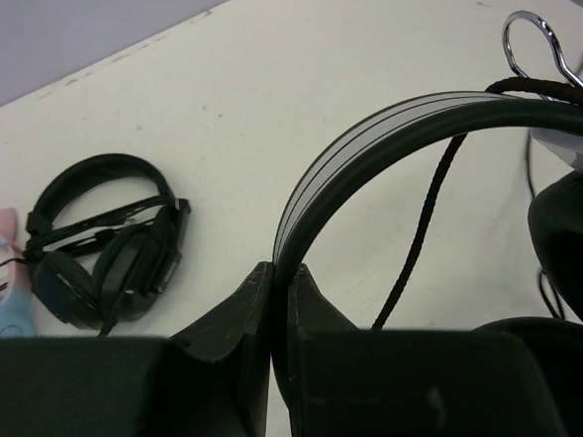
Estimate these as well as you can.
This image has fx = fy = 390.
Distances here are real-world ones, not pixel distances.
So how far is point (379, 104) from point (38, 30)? 453 millimeters
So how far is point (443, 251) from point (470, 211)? 59 millimeters
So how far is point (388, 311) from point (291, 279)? 274 millimeters
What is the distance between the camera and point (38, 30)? 508 millimeters
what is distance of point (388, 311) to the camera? 370 millimeters
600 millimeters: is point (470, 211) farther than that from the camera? no
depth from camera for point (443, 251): 398 millimeters
